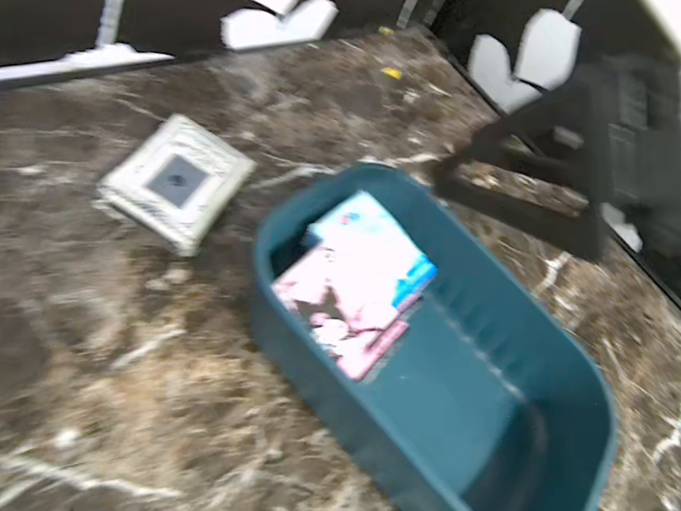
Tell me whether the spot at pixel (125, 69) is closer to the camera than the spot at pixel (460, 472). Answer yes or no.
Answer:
No.
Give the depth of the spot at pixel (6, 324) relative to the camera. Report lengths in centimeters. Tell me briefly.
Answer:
Approximately 31.1 cm.
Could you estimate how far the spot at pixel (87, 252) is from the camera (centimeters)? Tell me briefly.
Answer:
About 35.2 cm.
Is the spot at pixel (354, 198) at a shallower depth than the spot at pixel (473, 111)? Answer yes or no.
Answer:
Yes.
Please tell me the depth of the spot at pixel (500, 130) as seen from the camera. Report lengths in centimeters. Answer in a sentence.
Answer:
That's 21.5 cm.
